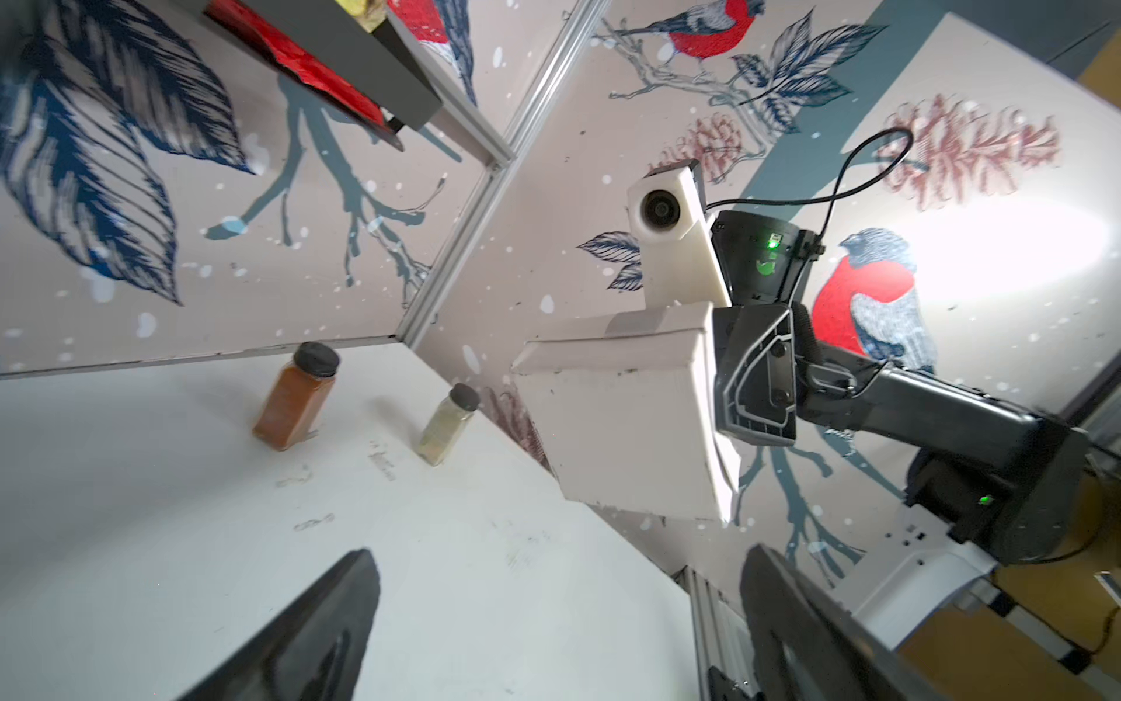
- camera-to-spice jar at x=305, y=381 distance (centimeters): 40.3
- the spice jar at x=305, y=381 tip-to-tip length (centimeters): 11.4
